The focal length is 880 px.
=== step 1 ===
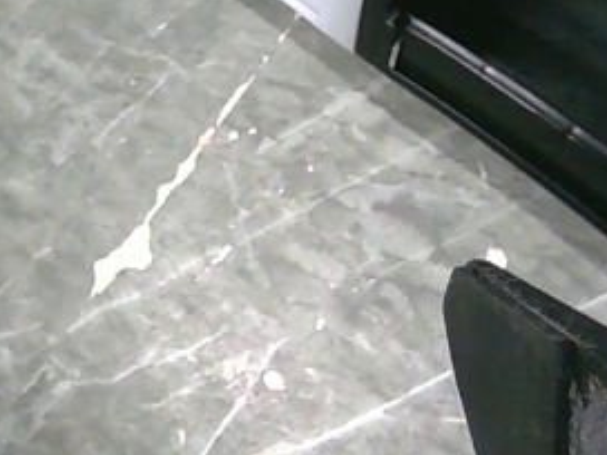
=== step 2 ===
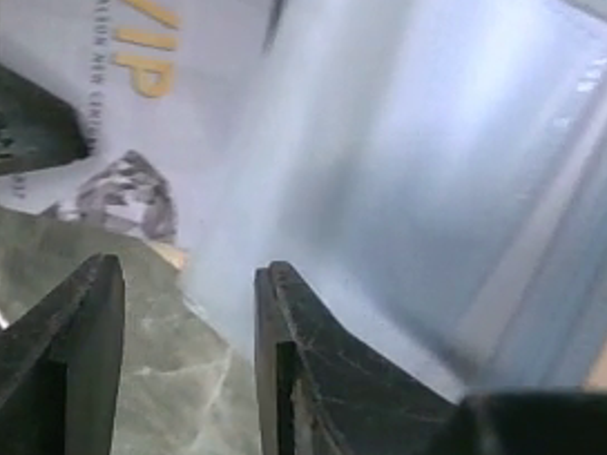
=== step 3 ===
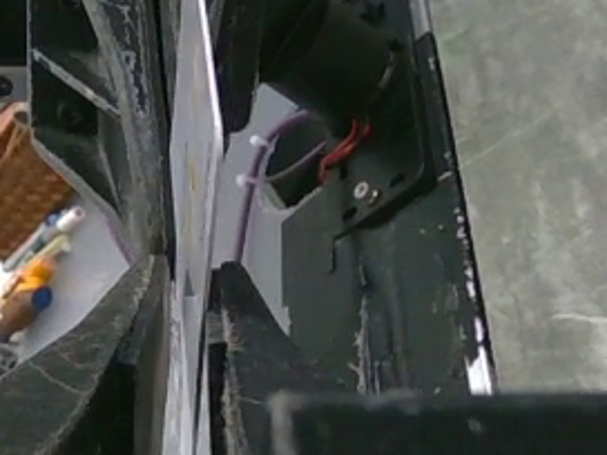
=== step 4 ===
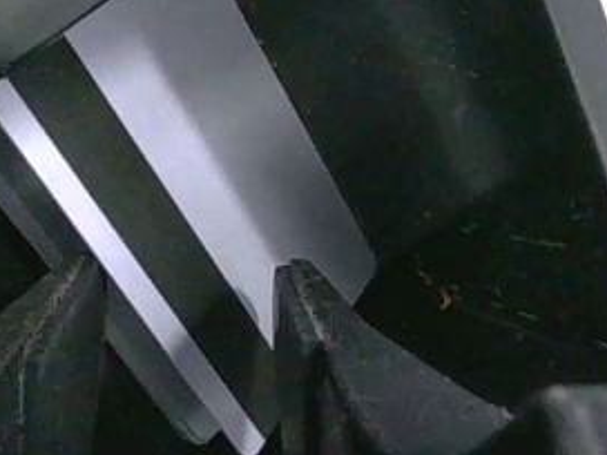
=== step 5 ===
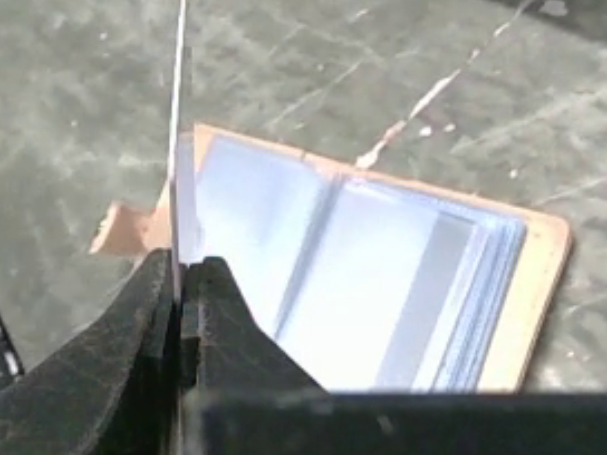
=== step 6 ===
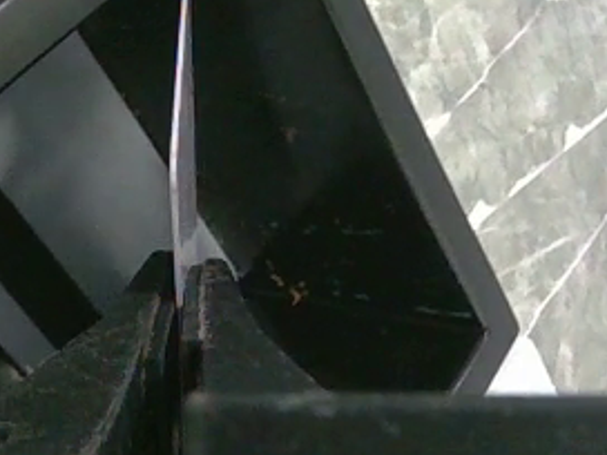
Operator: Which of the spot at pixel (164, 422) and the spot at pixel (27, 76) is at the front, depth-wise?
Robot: the spot at pixel (164, 422)
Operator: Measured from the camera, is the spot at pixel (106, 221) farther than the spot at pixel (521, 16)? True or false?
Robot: false
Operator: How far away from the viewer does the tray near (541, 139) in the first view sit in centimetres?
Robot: 26.8 cm
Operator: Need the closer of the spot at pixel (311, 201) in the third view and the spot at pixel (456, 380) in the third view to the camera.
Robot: the spot at pixel (456, 380) in the third view
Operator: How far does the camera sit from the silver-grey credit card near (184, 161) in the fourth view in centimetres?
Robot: 15.9 cm
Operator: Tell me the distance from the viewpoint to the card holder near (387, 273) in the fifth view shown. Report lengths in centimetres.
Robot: 29.5 cm
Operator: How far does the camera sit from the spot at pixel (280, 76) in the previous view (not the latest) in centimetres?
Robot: 35.3 cm
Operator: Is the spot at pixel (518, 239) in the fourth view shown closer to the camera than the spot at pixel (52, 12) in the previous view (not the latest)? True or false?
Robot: true
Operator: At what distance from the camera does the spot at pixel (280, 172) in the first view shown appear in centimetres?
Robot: 34.0 cm
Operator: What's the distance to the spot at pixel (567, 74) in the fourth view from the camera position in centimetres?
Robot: 11.3 cm
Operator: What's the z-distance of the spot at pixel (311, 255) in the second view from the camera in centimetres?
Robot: 16.8 cm
